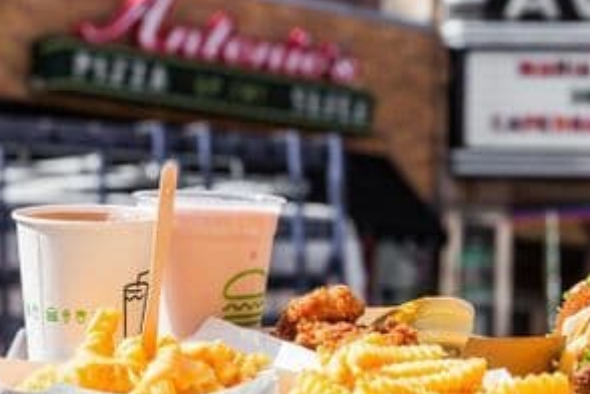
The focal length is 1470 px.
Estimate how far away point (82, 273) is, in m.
1.923
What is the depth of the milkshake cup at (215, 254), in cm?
205.9
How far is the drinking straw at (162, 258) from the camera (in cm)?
188.6
